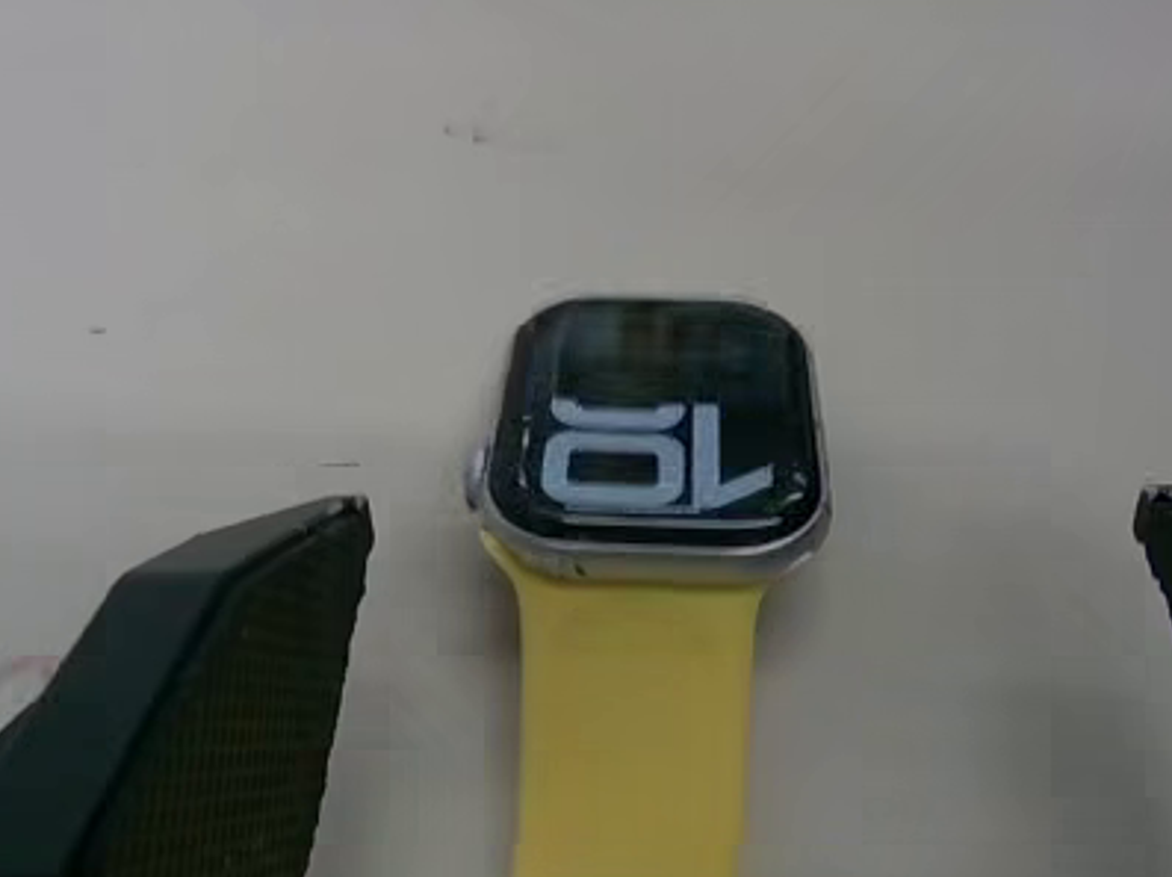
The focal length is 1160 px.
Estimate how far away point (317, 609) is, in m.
0.088
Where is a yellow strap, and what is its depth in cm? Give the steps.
Location: (636, 671)
Edge pixels: (518, 834), (739, 834)
Size in the image = 739 - 518 = 221 px
Physical size ≈ 2.0 cm
Depth = focal length × physical size / size in the image = 1160 × 2.0 / 221 = 10.5 cm
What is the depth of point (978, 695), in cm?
11.6
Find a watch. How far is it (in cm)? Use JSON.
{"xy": [650, 485], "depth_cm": 11.2}
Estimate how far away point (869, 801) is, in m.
0.113
